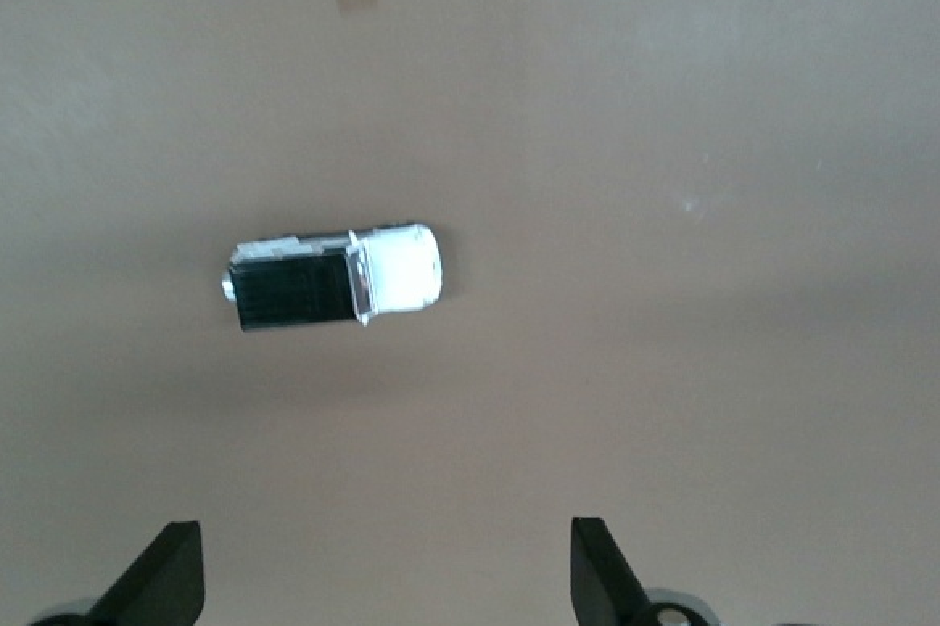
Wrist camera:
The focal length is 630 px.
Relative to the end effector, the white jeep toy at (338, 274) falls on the left.
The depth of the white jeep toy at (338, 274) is 366 mm.
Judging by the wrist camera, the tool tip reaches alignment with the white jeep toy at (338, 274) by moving up.
